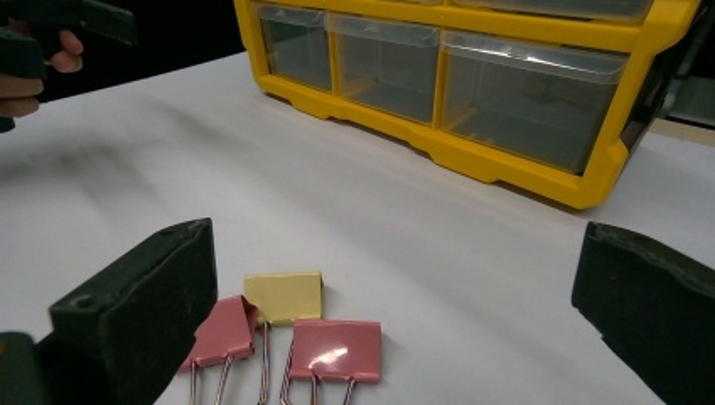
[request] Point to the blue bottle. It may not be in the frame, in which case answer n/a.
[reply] n/a
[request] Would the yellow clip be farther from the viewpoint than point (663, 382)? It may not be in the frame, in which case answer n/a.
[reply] Yes
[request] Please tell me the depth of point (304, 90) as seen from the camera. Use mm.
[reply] 403 mm
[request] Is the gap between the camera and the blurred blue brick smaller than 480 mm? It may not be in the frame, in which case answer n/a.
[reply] n/a
